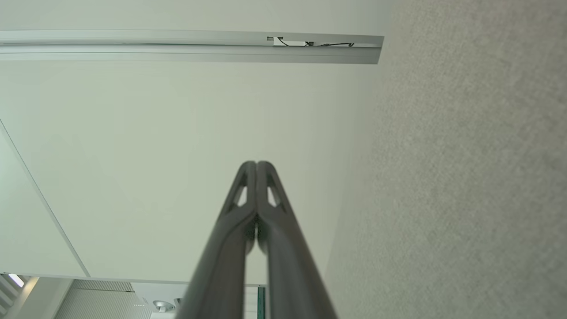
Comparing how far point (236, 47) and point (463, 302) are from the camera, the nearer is point (463, 302).
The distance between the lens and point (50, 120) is 0.707 m.
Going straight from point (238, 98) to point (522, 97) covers 0.606 m.
